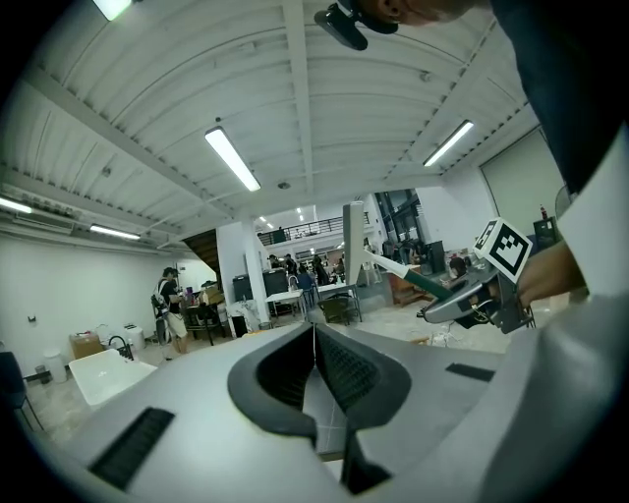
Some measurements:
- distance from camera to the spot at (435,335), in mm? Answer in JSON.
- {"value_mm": 1495}
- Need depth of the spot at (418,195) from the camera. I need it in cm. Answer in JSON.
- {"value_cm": 458.3}
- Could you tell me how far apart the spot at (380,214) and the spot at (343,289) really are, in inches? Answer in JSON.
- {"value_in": 141.0}
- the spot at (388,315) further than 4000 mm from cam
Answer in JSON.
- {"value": false}
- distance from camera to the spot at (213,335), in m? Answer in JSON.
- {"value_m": 2.964}
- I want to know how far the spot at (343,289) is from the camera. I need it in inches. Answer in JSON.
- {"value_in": 110.3}
